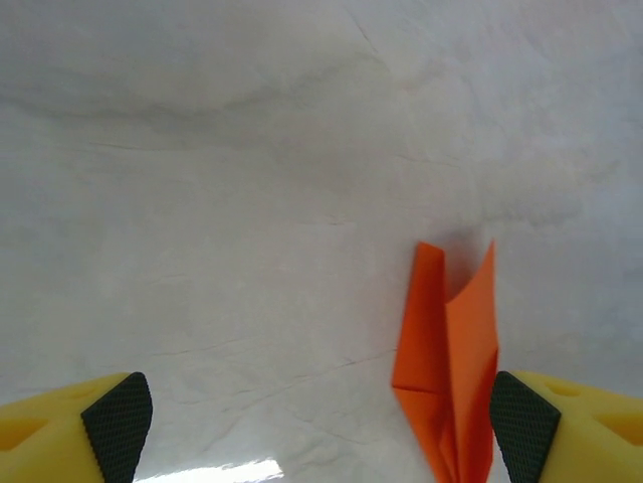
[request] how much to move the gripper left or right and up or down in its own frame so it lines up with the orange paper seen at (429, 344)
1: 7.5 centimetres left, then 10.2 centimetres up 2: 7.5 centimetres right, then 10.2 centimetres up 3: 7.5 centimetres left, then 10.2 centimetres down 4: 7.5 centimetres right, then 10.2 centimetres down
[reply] 4
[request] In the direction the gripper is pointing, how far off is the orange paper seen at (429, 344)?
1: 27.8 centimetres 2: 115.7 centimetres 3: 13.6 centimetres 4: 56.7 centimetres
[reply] 3
